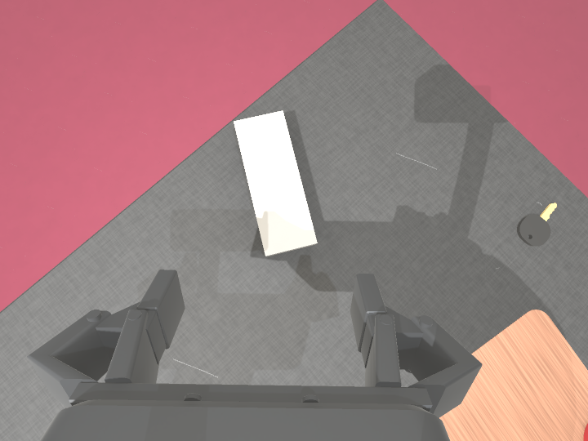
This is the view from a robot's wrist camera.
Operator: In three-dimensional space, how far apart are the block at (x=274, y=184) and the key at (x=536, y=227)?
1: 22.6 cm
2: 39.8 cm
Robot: 1
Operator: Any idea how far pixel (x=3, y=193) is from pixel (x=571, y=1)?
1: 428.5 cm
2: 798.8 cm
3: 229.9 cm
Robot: 3
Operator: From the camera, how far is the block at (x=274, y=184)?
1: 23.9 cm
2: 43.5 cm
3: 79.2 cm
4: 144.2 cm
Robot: 1
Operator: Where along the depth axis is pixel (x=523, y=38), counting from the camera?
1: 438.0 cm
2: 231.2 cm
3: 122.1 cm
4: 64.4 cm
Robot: 3
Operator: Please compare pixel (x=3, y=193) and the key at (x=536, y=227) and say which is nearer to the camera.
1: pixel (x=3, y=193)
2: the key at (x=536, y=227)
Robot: 2
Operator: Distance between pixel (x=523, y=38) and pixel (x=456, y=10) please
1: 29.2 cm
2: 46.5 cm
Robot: 1
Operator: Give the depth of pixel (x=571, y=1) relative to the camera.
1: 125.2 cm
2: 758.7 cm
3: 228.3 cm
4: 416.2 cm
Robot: 1
